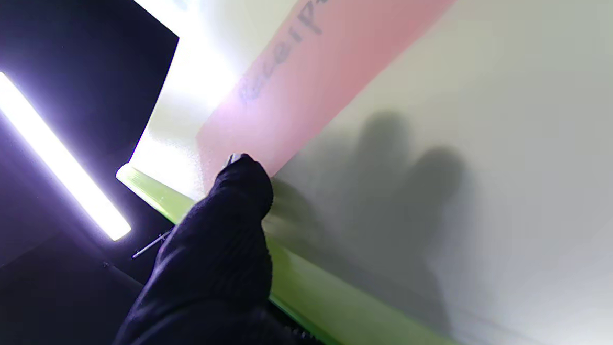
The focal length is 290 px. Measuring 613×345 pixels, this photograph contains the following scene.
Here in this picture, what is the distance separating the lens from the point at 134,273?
5.924 ft

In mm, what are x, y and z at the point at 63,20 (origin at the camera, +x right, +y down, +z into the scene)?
(-2182, -1364, 2563)

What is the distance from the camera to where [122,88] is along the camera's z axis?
2.56 m

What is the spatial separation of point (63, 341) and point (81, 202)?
2.926 ft

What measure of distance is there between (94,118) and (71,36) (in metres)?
0.83

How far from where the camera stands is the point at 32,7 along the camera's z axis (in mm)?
2482

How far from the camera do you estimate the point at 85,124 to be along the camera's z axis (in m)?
2.33

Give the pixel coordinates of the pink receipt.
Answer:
(327,71)

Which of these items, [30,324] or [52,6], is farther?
[52,6]

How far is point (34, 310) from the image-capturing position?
1.61 metres

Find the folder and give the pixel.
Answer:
(443, 144)

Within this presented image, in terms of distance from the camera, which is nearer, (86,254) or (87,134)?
(86,254)

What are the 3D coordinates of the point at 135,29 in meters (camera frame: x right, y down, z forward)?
(-1.682, -1.402, 2.833)

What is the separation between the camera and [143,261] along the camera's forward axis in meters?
1.85

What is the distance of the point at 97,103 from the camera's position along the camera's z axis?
2.43 meters

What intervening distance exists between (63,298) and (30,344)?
27.5 centimetres

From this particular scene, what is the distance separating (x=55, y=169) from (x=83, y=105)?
115.9 centimetres

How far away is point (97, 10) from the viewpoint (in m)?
2.73

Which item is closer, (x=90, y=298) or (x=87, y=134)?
(x=90, y=298)
